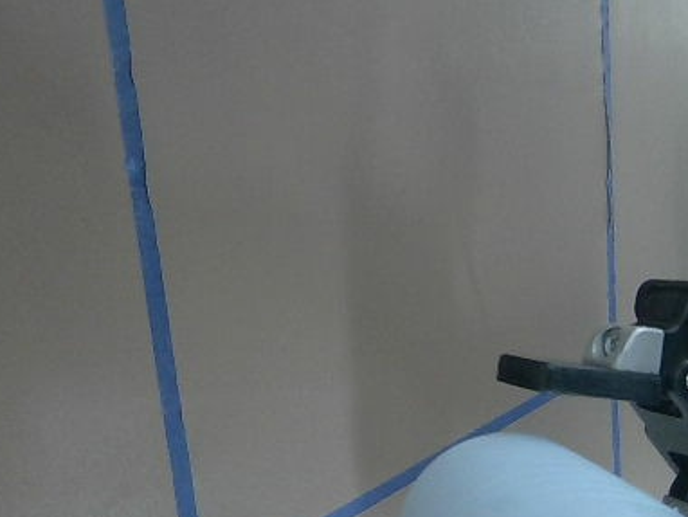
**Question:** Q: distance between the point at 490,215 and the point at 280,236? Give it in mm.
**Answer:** 174 mm

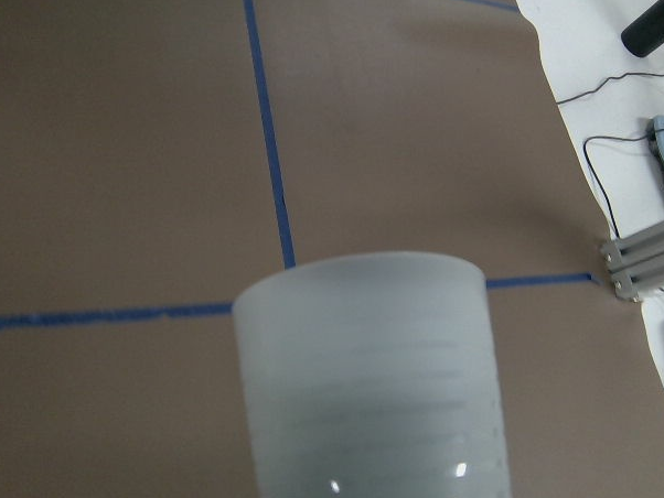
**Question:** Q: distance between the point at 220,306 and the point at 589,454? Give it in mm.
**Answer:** 368 mm

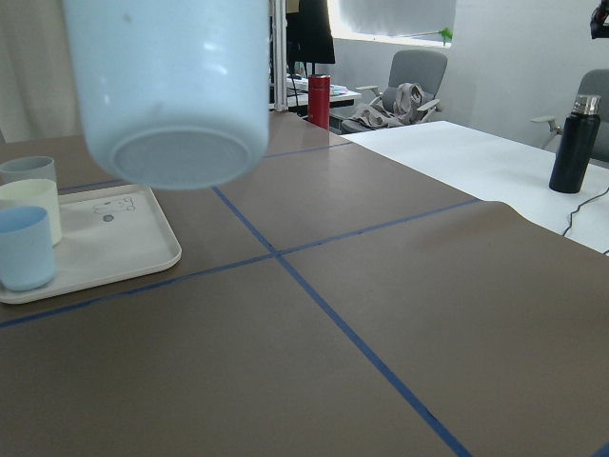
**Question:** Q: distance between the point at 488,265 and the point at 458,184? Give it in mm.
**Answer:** 585 mm

